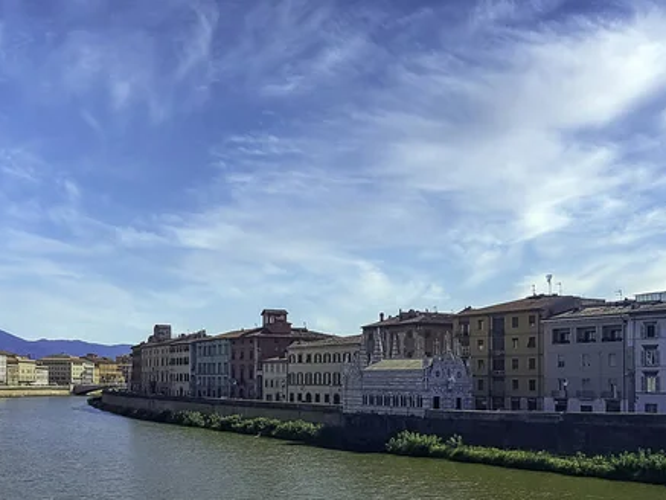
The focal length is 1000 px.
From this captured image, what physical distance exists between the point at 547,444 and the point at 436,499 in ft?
46.6

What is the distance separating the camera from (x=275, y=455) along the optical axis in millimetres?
66772

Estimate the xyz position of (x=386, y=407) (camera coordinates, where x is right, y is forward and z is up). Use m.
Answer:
(3.89, 73.03, -11.52)

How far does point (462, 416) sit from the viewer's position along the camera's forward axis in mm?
64830

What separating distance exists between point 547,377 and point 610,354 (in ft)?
20.2

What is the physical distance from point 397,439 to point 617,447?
56.3ft

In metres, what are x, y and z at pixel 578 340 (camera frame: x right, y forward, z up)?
(16.96, 69.75, -6.27)

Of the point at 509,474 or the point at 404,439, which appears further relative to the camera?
the point at 404,439

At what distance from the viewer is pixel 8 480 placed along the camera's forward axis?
52745 mm

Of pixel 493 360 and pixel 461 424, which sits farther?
pixel 493 360

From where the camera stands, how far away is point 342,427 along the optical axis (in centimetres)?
7459

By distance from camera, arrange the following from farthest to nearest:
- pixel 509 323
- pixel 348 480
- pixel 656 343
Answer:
pixel 509 323 → pixel 656 343 → pixel 348 480

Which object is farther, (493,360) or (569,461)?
(493,360)

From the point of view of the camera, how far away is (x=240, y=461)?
63.5 metres

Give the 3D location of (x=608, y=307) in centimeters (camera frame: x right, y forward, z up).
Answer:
(1919, 7027, -398)

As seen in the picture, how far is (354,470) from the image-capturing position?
57879 millimetres

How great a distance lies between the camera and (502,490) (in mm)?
49377

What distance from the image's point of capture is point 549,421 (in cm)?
5891

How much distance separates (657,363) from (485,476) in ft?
53.2

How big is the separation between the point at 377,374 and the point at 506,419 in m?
15.3

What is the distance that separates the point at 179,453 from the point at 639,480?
1265 inches

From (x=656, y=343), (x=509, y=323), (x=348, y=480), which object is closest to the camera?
(x=348, y=480)

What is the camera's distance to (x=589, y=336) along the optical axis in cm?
6902
